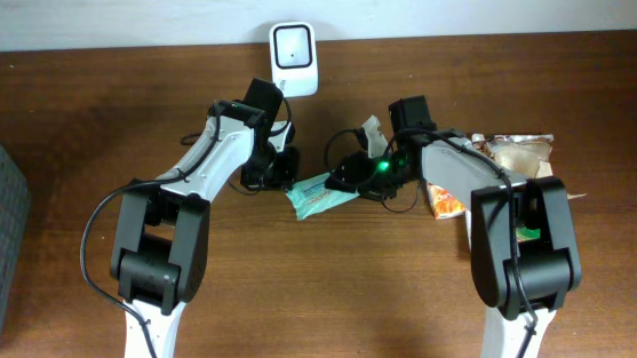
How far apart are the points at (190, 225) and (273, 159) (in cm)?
31.7
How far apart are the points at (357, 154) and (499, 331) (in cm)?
37.8
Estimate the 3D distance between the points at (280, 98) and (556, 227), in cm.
45.1
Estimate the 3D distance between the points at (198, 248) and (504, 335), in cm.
35.0
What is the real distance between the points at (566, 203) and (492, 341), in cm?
18.8
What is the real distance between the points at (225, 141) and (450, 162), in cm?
28.2
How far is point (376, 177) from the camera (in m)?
0.860
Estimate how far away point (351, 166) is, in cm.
87.6
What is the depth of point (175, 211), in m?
0.579
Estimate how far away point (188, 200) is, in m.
0.552
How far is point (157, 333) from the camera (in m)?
0.601
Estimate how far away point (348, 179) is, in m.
0.875
